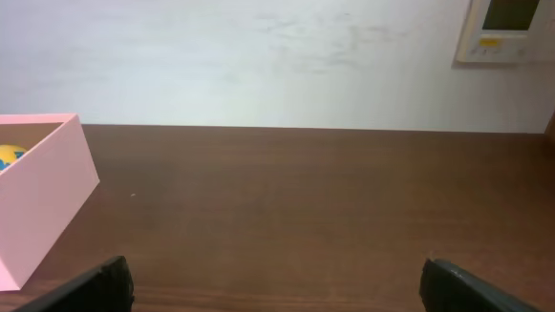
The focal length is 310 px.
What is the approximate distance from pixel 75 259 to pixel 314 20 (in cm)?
49.1

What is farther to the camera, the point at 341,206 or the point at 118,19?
the point at 118,19

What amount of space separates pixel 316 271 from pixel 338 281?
0.078 feet

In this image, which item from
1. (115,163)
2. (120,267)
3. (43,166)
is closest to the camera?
(120,267)

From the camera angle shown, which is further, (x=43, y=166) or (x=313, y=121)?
(x=313, y=121)

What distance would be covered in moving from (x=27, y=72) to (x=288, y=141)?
1.689ft

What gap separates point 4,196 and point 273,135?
40.6 cm

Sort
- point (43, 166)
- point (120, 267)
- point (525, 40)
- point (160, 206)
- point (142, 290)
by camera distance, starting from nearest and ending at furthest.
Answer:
1. point (120, 267)
2. point (142, 290)
3. point (43, 166)
4. point (160, 206)
5. point (525, 40)

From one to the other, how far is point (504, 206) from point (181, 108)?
22.33 inches

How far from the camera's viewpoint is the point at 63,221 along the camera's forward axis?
13.97 inches

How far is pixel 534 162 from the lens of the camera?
1.727 feet

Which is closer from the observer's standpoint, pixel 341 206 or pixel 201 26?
pixel 341 206

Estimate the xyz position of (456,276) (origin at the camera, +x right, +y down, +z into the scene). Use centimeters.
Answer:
(4.6, 3.1, 7.8)

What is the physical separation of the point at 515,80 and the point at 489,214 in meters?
0.337

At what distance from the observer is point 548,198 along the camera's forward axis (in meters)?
0.432

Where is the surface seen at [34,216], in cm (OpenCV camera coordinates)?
(-24.2, 6.0, 30.8)

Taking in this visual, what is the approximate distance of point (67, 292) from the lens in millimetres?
68

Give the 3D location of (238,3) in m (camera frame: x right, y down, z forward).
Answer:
(-0.066, -0.260, 0.528)

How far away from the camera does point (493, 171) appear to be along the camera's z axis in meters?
0.496

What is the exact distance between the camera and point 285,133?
1.999 feet

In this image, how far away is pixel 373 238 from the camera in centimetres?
35.5

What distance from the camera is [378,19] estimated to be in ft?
1.761

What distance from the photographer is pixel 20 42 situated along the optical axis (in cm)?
56.5
